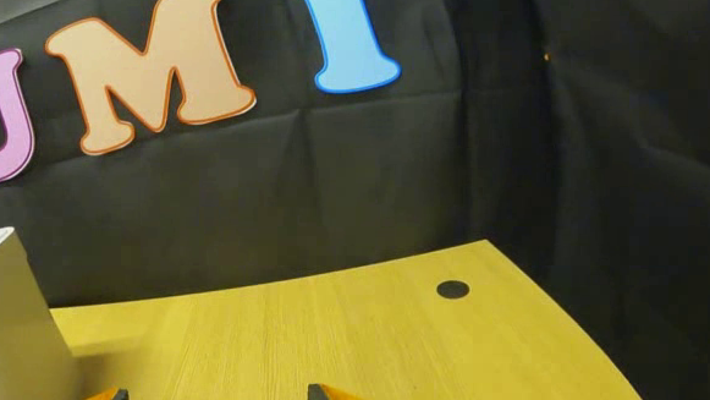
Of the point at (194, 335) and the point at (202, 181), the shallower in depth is the point at (194, 335).
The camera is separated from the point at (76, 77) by 0.572 m.
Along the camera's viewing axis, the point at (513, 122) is 0.751 m out.
